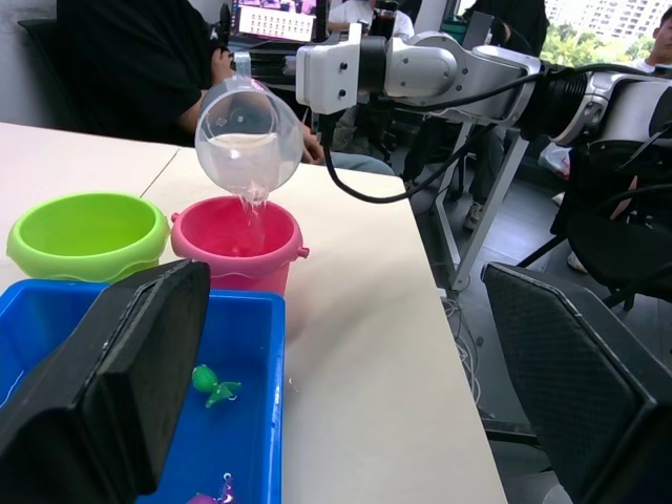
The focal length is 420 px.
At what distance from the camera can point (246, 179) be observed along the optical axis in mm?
324

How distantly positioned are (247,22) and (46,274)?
0.993m

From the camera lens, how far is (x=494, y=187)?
117.4 centimetres

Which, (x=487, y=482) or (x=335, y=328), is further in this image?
(x=335, y=328)

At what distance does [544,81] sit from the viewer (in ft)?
1.091

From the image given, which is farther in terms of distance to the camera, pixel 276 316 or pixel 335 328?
pixel 335 328

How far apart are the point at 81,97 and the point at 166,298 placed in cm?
106.4

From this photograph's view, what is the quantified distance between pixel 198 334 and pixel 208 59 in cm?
113.4

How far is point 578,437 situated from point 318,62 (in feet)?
0.929

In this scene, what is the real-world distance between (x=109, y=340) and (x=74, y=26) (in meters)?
1.029

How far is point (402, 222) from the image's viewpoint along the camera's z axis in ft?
1.874

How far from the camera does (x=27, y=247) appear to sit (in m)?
0.294

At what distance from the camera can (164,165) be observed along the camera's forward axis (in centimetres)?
62.3

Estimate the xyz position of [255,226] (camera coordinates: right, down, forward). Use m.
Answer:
(-0.071, -0.023, 0.372)

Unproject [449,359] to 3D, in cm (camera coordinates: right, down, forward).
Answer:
(10.7, 10.1, 38.2)

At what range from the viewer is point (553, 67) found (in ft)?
1.101

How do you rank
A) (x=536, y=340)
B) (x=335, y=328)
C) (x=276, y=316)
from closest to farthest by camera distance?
(x=536, y=340)
(x=276, y=316)
(x=335, y=328)

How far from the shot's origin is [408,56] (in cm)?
30.7

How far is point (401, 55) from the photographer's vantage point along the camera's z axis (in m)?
0.306

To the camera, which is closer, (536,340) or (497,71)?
(536,340)

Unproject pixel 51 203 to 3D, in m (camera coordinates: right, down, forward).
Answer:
(-0.241, -0.041, 0.348)

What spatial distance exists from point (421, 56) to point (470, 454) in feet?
0.986

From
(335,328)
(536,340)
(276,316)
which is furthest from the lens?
(335,328)
